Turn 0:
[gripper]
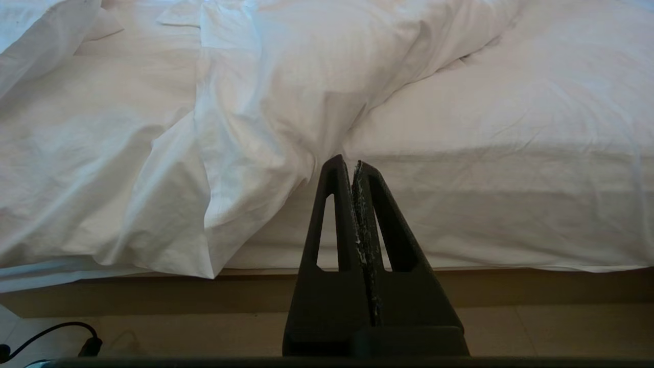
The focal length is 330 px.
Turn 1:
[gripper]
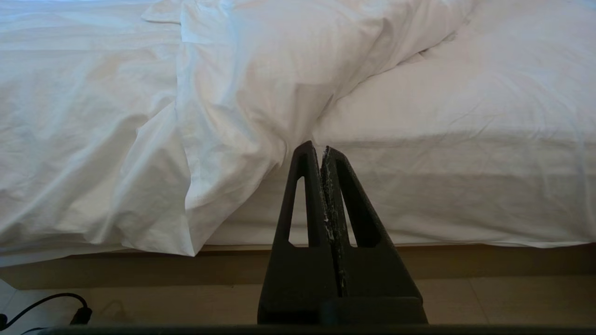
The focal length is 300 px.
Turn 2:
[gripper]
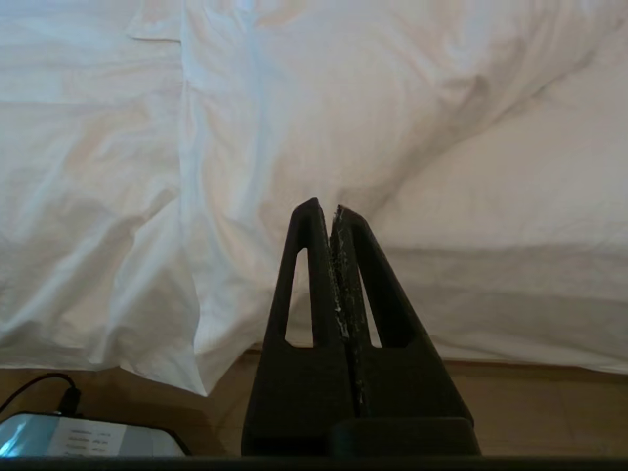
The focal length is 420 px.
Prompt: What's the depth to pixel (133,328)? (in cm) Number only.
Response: 39.7

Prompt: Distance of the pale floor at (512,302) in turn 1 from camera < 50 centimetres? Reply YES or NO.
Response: NO

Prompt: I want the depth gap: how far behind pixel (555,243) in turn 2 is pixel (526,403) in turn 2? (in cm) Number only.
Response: 37.5

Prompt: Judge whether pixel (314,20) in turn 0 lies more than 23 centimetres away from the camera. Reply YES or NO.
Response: YES

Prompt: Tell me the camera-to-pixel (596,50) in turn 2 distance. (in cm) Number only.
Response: 52.8

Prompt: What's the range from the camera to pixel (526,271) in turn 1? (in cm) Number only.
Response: 75.5

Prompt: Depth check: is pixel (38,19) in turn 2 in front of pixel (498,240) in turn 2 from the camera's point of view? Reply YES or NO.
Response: NO

